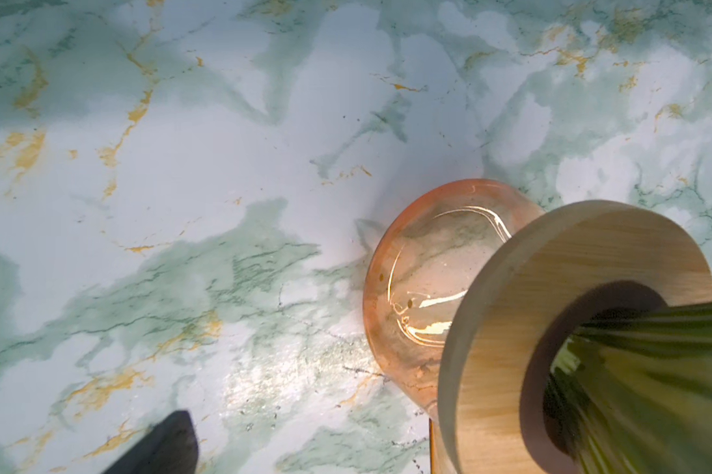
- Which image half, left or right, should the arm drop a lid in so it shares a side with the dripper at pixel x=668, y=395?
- Right.
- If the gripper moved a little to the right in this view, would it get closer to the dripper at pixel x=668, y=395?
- Yes.
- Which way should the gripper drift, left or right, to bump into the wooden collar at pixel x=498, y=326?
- Right.
